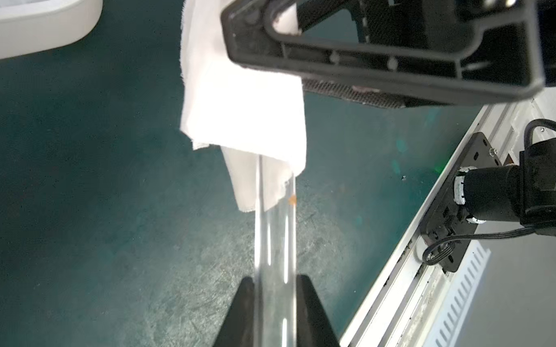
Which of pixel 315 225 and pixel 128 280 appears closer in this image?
pixel 128 280

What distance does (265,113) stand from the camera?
8.5 centimetres

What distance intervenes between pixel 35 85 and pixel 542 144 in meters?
0.447

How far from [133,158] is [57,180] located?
0.048 m

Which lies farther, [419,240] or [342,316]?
[419,240]

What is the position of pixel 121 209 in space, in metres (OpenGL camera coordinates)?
(-0.115, -0.024, -0.202)

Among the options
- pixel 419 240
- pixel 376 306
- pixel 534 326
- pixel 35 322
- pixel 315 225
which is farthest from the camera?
pixel 534 326

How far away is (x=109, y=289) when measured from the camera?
196 millimetres

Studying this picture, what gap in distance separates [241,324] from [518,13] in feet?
0.336

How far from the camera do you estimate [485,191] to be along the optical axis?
330mm

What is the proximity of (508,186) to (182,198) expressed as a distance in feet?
1.132

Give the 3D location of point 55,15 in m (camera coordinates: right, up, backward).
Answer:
(-0.127, 0.085, -0.145)

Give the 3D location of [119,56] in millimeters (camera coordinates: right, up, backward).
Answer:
(-126, 88, -207)

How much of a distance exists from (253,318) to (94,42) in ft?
0.732

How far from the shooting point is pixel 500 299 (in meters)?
0.390

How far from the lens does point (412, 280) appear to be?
32.5 cm

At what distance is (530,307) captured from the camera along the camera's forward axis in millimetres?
419

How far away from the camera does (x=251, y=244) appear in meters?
0.244

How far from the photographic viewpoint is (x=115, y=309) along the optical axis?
197 millimetres

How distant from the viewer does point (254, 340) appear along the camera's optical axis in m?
0.092

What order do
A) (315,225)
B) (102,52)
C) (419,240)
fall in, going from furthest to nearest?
(419,240), (315,225), (102,52)

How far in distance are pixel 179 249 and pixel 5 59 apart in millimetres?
173
